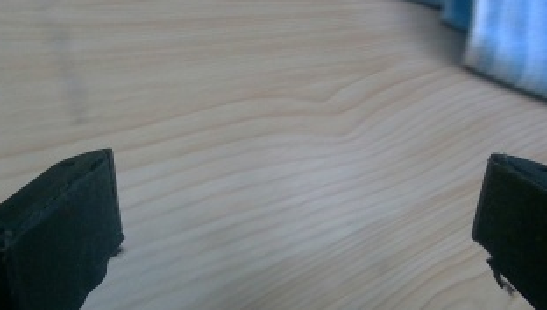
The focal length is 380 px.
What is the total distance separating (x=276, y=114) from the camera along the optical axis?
0.645 ft

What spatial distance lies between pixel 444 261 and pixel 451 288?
0.01 metres

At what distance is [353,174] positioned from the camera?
18.2cm

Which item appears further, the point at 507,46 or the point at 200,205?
the point at 507,46

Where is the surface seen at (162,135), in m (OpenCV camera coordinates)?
(-0.051, -0.009, 0.173)

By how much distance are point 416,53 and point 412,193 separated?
0.412ft

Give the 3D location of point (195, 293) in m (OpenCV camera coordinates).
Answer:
(-0.027, 0.048, 0.131)

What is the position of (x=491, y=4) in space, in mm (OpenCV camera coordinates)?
(140, -97, 247)

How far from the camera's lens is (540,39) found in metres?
0.25

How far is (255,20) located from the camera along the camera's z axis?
0.25 m

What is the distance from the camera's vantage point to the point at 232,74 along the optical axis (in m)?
0.21

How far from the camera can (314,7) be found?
276 mm

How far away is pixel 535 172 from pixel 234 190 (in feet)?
0.36

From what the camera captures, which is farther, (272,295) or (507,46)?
(507,46)

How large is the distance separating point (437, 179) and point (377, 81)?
0.07 m

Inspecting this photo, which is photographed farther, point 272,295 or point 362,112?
point 362,112

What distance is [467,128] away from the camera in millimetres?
223

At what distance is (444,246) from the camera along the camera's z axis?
0.17 metres

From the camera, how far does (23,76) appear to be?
0.581ft

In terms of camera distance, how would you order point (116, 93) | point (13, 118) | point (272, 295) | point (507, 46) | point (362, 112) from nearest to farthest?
point (272, 295) < point (13, 118) < point (116, 93) < point (362, 112) < point (507, 46)

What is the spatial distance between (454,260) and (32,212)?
0.522ft

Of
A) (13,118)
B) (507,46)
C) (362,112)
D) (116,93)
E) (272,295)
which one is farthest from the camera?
(507,46)

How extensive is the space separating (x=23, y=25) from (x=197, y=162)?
0.13 meters
